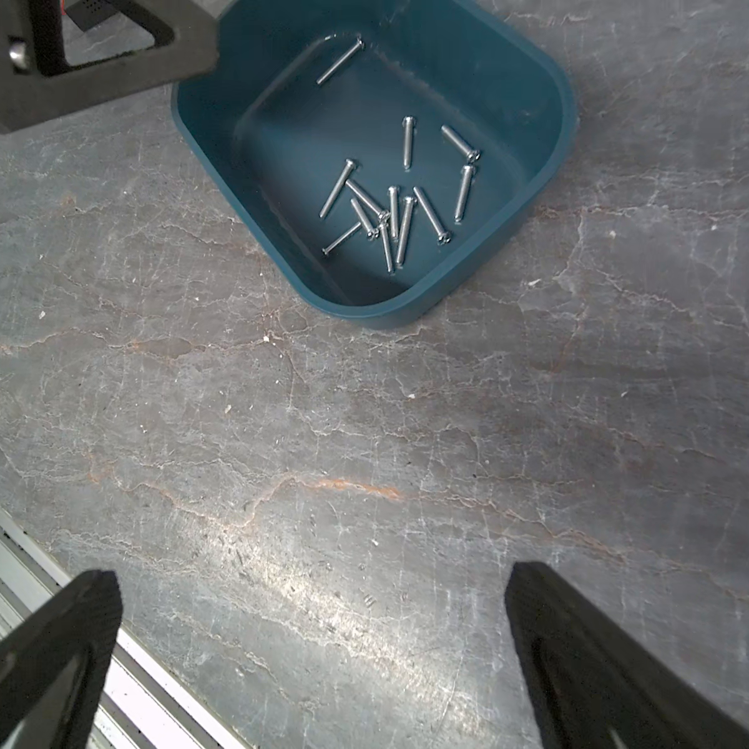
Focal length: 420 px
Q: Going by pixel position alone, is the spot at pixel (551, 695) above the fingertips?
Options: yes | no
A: no
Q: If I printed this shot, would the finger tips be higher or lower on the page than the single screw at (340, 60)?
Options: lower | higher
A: lower
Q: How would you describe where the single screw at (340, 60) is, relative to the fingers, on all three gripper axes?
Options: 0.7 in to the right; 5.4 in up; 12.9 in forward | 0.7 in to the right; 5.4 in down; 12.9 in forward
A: 0.7 in to the right; 5.4 in up; 12.9 in forward
